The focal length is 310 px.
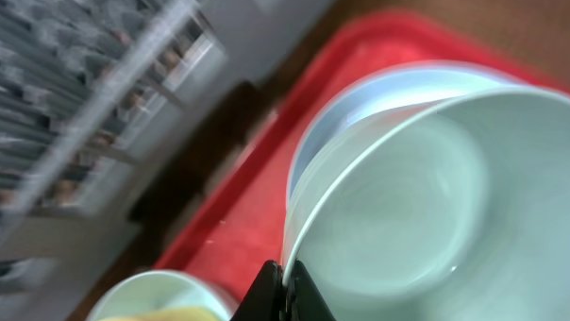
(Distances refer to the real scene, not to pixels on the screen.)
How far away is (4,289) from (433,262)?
0.868 ft

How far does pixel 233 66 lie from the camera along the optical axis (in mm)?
229

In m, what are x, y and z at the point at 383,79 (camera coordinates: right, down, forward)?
(0.070, -0.057, 0.217)

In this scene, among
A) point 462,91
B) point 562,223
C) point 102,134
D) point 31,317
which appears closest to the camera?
point 562,223

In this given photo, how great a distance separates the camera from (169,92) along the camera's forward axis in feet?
0.66

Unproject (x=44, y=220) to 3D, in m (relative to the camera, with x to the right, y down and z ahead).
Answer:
(-0.149, 0.037, 0.186)

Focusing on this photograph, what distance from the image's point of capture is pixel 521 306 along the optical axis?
4.87 inches

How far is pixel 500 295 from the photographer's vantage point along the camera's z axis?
0.424 ft

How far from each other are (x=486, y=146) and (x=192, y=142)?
216 millimetres

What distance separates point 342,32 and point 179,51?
0.13m

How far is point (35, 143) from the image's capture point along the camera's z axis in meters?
0.29

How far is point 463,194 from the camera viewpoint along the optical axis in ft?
0.45

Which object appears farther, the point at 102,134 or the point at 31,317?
the point at 31,317

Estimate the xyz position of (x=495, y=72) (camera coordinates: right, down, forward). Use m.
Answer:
(0.146, -0.061, 0.211)

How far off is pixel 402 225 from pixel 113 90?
16.8 centimetres

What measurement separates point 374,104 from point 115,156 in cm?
18.2

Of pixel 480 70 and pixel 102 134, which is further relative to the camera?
pixel 480 70

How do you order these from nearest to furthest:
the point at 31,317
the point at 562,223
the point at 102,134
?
the point at 562,223, the point at 102,134, the point at 31,317

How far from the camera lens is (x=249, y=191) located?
24.4 cm

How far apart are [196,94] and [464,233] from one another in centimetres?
18.5

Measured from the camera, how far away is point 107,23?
0.937ft

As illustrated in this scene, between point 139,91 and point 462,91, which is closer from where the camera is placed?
point 139,91

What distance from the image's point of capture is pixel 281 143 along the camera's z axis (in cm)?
24.5
